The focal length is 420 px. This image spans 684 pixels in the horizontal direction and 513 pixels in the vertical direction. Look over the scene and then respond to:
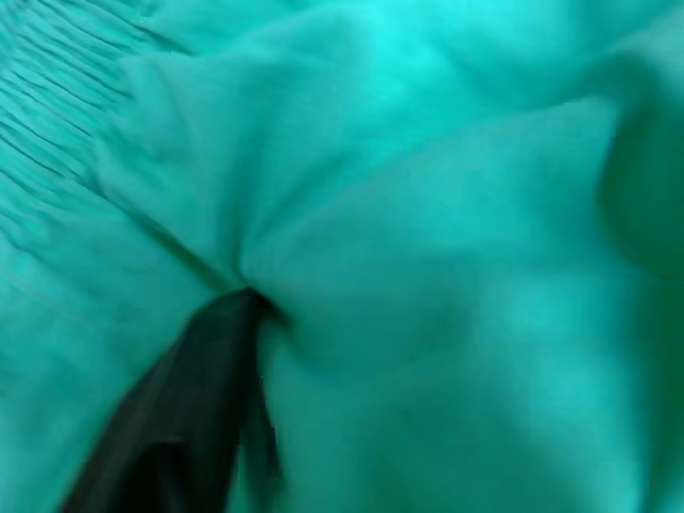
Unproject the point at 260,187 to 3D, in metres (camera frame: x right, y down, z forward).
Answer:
(-0.017, -0.014, 0.088)

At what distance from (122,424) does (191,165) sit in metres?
0.06

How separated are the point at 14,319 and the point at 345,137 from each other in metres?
0.09

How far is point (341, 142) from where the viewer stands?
0.08 meters

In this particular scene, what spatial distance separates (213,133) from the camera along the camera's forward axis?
0.297 ft

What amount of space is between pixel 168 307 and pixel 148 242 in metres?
0.02

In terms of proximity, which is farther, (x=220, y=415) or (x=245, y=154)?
(x=245, y=154)

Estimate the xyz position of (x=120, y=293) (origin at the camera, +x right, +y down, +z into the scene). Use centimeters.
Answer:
(-5.2, 0.9, 9.6)

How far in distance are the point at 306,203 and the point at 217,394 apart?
3.9 cm

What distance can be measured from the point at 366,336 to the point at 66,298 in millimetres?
75

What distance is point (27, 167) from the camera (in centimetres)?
10.5

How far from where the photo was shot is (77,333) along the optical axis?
9.6 cm

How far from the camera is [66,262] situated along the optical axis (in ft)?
0.33

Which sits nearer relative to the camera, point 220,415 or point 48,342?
point 220,415

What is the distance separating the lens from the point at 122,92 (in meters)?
0.10

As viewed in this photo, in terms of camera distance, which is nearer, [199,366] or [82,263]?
[199,366]

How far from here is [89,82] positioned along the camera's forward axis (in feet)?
0.36

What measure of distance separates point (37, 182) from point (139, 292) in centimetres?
4.1

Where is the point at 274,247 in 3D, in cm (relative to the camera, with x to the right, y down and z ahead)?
(-1.4, -0.1, 8.5)

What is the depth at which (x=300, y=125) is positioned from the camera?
8.4 centimetres

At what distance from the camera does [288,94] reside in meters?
0.09
